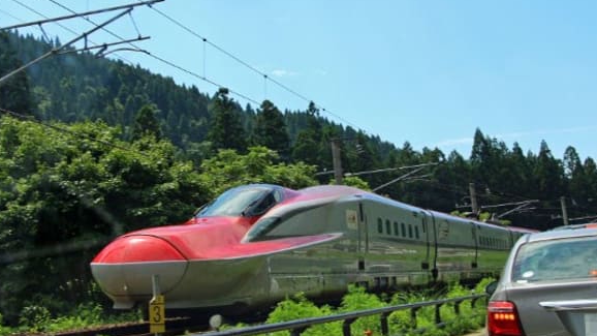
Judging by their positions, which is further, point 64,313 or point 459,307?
point 64,313

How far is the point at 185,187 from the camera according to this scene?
2805 cm

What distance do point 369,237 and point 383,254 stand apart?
125 centimetres

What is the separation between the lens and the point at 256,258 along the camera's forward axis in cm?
1308

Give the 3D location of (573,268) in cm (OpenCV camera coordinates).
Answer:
(202, 74, 534)

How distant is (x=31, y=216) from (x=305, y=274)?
12952 mm

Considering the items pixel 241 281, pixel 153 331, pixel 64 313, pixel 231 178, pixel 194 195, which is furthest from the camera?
pixel 231 178

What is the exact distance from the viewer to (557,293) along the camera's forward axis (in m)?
4.96

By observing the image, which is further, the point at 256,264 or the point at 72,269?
the point at 72,269

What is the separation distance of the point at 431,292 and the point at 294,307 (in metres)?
10.4

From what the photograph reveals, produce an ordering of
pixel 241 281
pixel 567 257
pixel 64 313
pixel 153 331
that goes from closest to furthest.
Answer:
pixel 567 257
pixel 153 331
pixel 241 281
pixel 64 313

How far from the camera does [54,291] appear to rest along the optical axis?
24.8 metres

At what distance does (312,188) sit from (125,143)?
48.4 ft

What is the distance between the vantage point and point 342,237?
15.8 metres

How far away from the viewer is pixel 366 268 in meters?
17.2

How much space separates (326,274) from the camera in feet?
50.0

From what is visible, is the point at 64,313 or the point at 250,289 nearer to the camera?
the point at 250,289

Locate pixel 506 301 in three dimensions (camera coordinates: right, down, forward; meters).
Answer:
(1.48, 0.95, 5.16)

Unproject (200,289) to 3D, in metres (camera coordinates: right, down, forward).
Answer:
(-1.70, 2.12, 12.66)

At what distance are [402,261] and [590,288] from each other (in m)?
15.5

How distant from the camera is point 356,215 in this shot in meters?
16.7

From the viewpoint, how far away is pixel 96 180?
25.4 m

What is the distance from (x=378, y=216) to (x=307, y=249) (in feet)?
14.3
